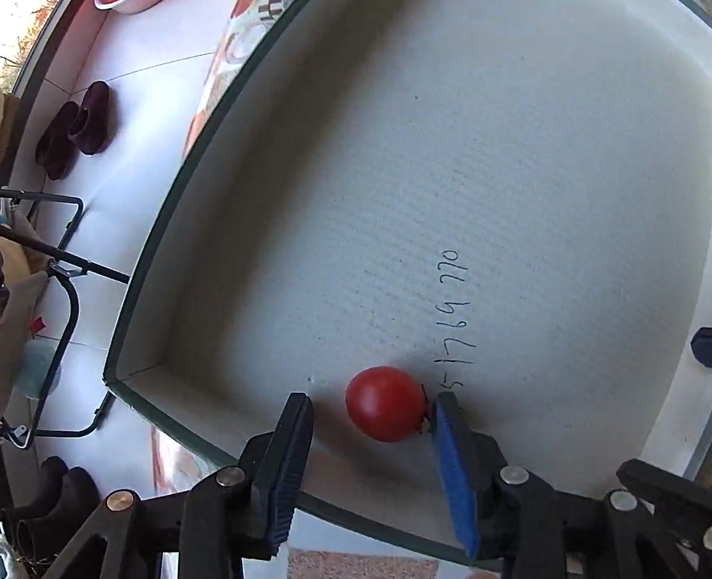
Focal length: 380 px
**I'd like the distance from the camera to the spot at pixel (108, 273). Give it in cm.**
~58.0 centimetres.

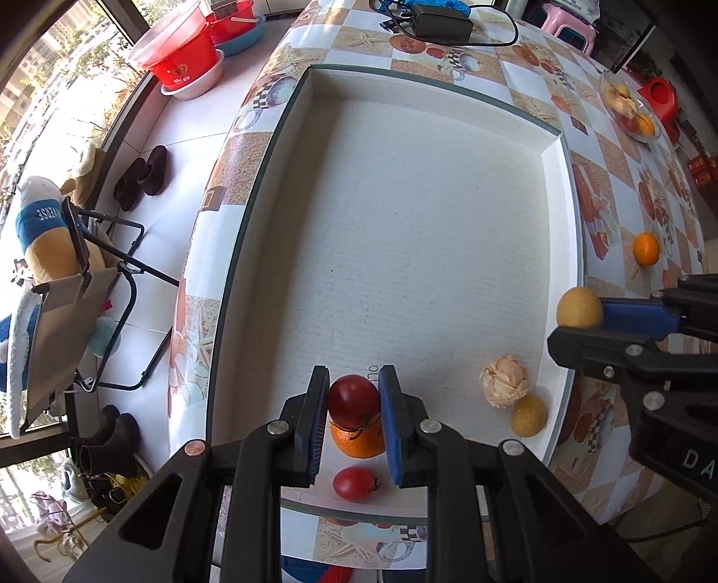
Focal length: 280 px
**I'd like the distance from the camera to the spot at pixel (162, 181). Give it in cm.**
~76.4 centimetres.

